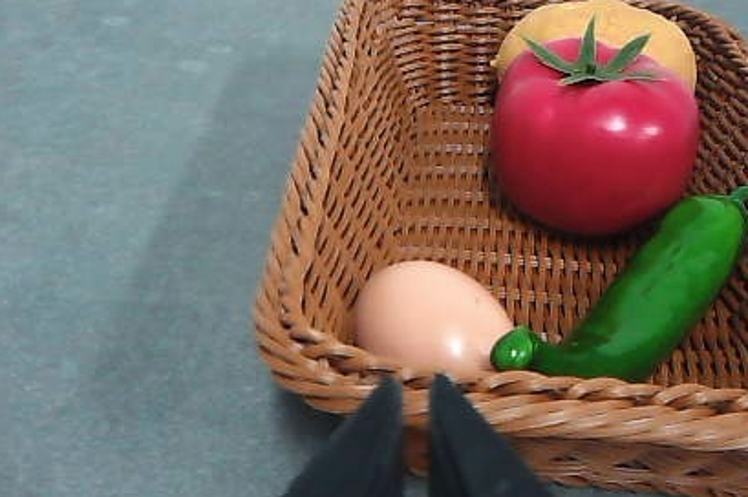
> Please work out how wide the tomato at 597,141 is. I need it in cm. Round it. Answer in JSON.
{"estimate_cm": 8}
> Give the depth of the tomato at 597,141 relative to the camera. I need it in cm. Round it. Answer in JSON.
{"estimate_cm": 30}
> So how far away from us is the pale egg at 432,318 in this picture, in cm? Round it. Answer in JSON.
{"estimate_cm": 24}
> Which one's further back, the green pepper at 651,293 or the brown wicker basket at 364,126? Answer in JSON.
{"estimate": "brown wicker basket"}
